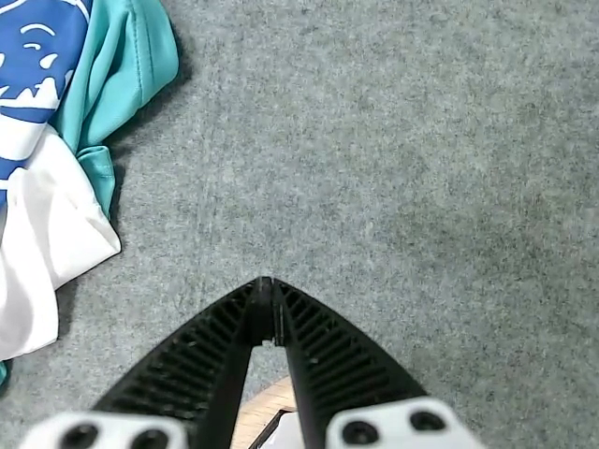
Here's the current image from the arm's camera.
Input: What's the range from the camera to the point at <203, 197>? Report lengths in centimeters. Leave out the unit.
Output: 26.1
Input: How far apart, point to point, are the point at <26, 65> and the point at <416, 328>? Report lengths in centimeters. Leave out the unit.
Output: 27.0
Input: What's the spatial distance between the point at <203, 197> and the point at <179, 21>? Report lengths in centimeters. Leave out the unit.
Output: 11.6
Input: How much distance separates the camera from the point at <179, 21>? Report lengths in centimeters. Leave out the unit.
Output: 27.3
Input: distance camera the point at <287, 250>
Report lengths in centimeters. Leave out the unit.
Output: 25.1
Input: For the log: distance between the point at <414, 206> and the point at <287, 250>? Report lengths in centimeters. Leave out the unit.
Output: 7.8
Input: Give the depth of the point at <26, 65> relative to the camera. Report lengths in centimeters. Leave out the unit.
Output: 24.6
